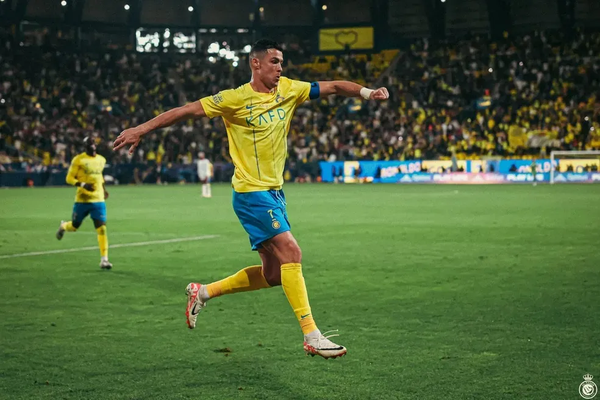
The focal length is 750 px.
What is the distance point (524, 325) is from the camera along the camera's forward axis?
6.99 meters

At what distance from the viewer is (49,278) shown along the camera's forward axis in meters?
10.3

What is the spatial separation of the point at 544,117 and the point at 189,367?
44.1 metres

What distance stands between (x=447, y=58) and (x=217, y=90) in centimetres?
1672

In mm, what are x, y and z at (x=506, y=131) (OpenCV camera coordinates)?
(12786, -4249, 46625)

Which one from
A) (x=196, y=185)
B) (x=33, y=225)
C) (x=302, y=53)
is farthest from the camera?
(x=302, y=53)

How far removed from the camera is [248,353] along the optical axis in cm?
607

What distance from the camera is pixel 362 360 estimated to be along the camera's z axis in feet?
19.1

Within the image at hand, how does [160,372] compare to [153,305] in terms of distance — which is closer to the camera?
[160,372]

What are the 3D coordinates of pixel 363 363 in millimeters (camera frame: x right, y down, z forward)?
(481, 1243, 5734)

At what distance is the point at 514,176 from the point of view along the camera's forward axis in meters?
42.5

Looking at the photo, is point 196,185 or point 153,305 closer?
point 153,305

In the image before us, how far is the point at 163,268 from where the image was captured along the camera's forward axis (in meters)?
11.3

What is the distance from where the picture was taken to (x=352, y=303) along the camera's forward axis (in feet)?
27.1

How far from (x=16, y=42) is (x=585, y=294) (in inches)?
1934

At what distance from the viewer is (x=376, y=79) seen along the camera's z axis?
54344mm

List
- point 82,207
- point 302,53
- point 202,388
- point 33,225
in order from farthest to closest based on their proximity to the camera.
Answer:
point 302,53
point 33,225
point 82,207
point 202,388

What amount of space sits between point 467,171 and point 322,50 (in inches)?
735

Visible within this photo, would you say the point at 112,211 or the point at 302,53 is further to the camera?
the point at 302,53

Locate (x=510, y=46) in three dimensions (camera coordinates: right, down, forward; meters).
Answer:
(14.20, -10.41, 50.88)

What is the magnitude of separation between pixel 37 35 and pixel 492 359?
172ft

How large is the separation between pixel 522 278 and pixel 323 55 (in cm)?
4925

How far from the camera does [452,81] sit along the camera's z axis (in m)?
51.2
